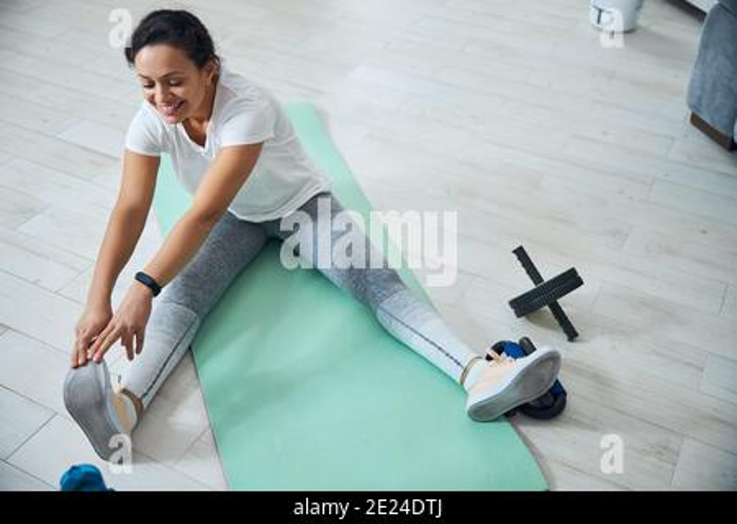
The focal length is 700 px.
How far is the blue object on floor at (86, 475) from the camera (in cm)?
98.6
